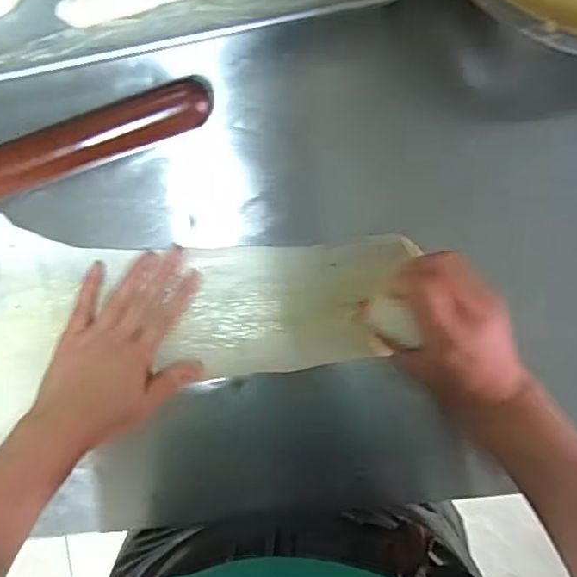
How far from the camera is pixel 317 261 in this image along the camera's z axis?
499mm

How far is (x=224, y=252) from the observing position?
0.494 meters

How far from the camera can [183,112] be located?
0.465 meters

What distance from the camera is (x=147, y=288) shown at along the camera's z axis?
0.483m

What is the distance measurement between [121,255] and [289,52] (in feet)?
1.429

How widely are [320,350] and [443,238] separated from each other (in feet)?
0.922

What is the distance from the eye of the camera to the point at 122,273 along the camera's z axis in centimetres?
48.6

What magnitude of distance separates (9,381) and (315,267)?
10.88 inches

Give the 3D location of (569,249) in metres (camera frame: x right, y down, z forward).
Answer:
(0.257, -0.035, 0.585)

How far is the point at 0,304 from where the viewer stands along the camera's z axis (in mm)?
485

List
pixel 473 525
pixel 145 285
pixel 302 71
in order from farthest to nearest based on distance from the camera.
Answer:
pixel 473 525 > pixel 302 71 > pixel 145 285

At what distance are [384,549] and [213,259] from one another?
0.253 m

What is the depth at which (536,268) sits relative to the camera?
0.620 meters

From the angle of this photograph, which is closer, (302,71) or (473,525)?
(302,71)

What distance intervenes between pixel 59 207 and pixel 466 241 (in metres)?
0.441

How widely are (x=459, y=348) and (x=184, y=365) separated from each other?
0.708ft

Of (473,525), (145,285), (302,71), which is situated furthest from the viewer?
(473,525)

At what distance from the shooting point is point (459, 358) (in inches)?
15.71

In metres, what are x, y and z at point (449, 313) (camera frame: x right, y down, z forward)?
(0.100, 0.017, 0.390)

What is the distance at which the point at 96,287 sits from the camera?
1.588 ft

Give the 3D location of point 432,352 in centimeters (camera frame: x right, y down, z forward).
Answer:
(9.4, 4.3, 41.0)

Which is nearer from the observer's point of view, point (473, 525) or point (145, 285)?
point (145, 285)
